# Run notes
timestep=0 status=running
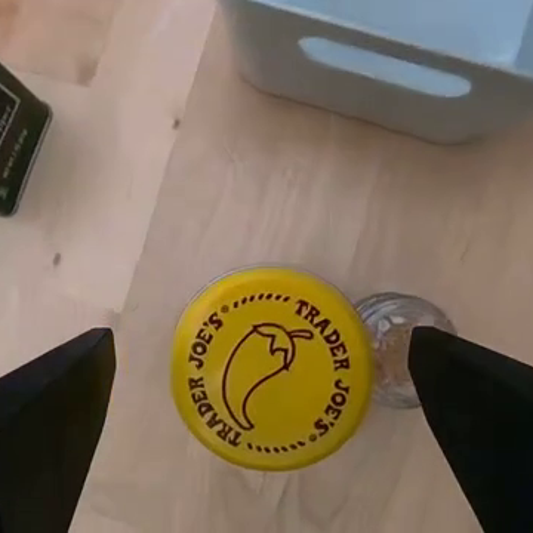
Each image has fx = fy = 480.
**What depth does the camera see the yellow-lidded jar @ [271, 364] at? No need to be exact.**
11 centimetres

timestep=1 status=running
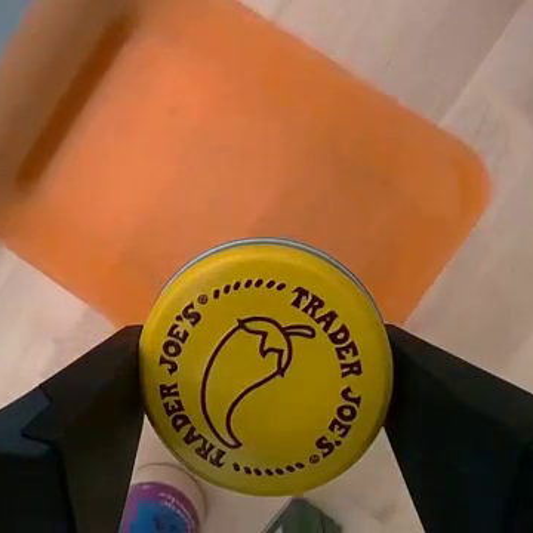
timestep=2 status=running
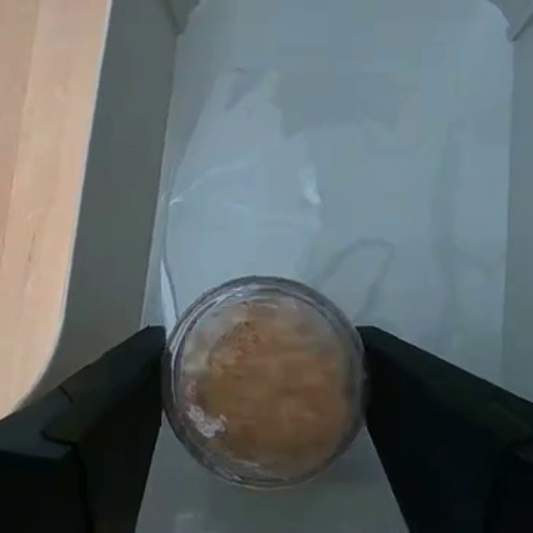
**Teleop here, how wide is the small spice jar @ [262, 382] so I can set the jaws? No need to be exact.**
4 centimetres

